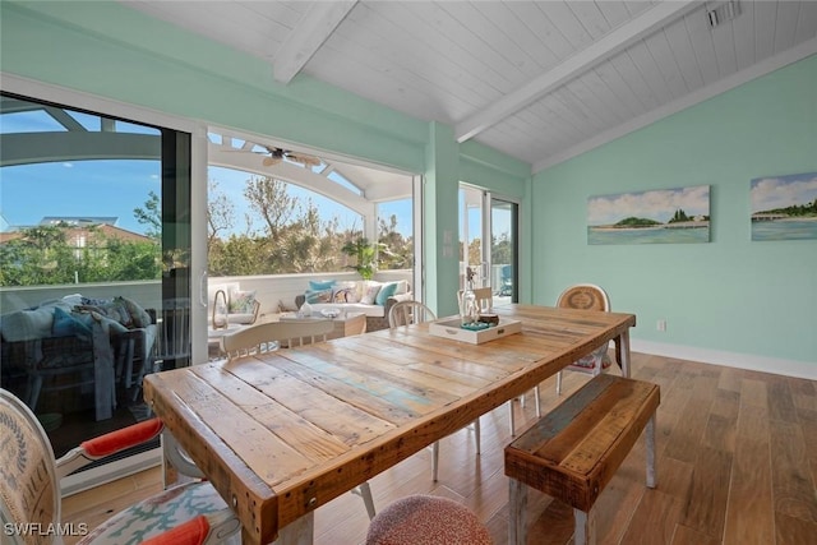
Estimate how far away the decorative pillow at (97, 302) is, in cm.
192.2
